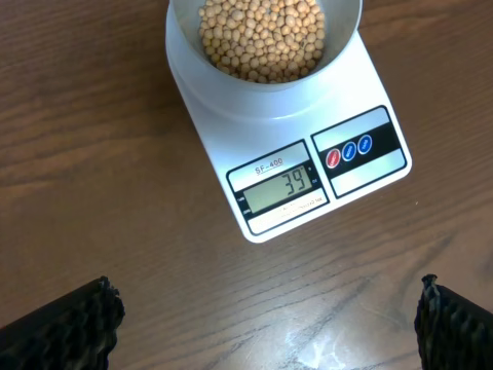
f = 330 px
Query: How far should the end effector advance along its axis to be level with the display at (288, 184) in cm? Round it.
Result: The approach-axis offset between the TCP and the display at (288, 184) is 17 cm.
Query: Which way should the end effector shift to line up with the display at (288, 184), left or right?
Result: Aligning the TCP with the display at (288, 184) requires a shift to the right.
Query: would 8.2 cm of forward travel leave the gripper short of the scale at (304, 143)
Result: yes
Query: In this picture, the scale at (304, 143) is left of the gripper or right?
Result: To bring the tool in line with the scale at (304, 143), nudge it right.
